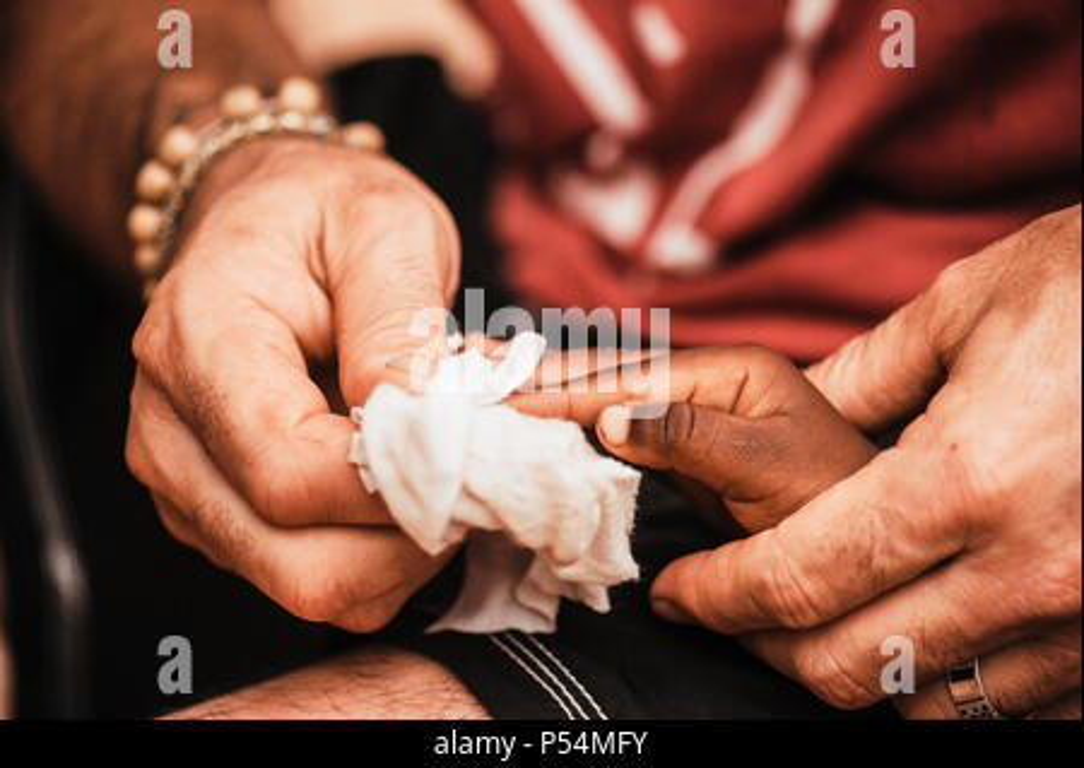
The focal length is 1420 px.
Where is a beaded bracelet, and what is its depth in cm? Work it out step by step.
Position in the image: (215, 143)
Edges: (128, 225), (319, 95)
Size in the image = sqrt((319 - 128)**2 + (225 - 95)**2) = 231 px
True size ~ 6.3 cm
Distance = focal length * true size / size in the image = 1420 * 6.3 / 231 = 38.7 cm
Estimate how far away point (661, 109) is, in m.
0.409
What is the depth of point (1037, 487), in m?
0.275
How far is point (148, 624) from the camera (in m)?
0.446
